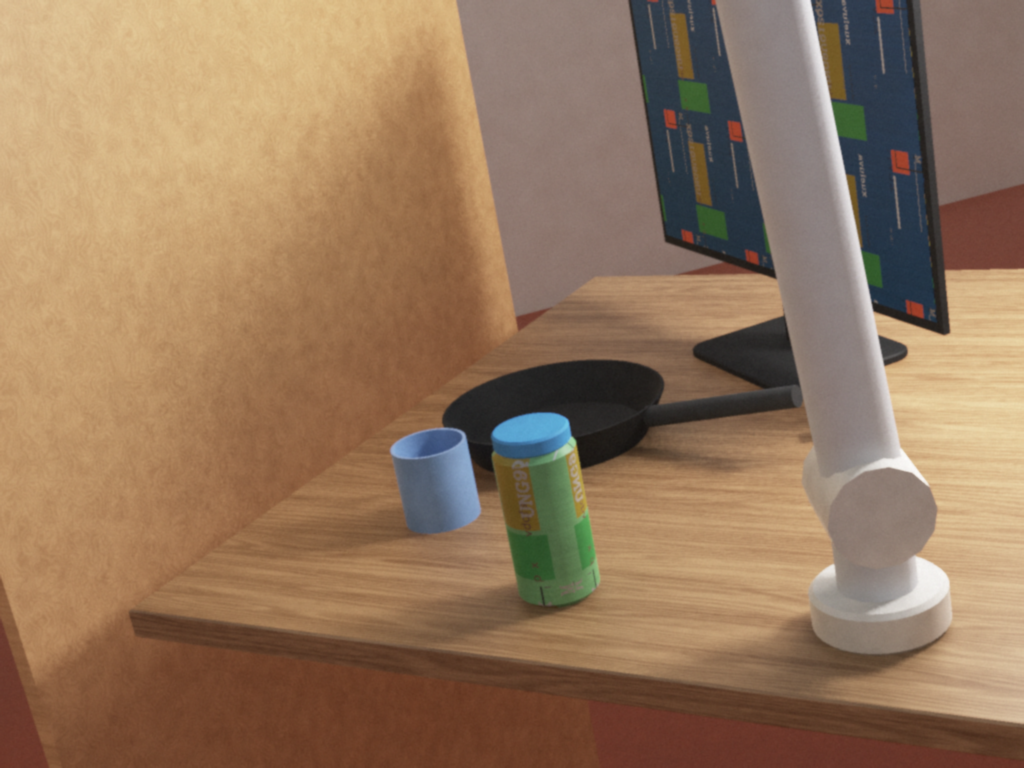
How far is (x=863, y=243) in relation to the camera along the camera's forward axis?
1.60 m

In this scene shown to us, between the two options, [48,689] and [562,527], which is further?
[48,689]

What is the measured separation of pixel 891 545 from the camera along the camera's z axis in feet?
3.75

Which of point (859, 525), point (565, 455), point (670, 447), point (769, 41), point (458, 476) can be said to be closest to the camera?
point (769, 41)

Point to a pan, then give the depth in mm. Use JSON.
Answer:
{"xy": [595, 406], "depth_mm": 1753}

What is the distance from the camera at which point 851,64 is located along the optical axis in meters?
1.53

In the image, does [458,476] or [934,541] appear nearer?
[934,541]

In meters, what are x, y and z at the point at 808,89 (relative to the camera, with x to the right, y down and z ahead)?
(0.197, -0.196, 1.049)

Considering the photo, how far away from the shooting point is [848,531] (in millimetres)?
1138

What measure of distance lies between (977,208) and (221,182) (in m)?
4.22

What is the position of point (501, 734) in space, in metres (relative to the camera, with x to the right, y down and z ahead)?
(-0.016, 0.523, 2.354)

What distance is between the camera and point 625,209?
5.31 metres

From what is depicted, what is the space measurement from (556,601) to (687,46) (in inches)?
30.50

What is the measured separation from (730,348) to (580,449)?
1.091 feet

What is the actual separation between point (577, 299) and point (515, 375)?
0.41 meters

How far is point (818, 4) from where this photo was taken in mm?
1553

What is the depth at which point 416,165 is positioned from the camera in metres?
2.14

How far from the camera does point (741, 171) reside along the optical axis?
1.79m

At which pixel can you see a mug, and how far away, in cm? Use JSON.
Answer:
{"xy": [435, 480], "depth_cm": 150.0}
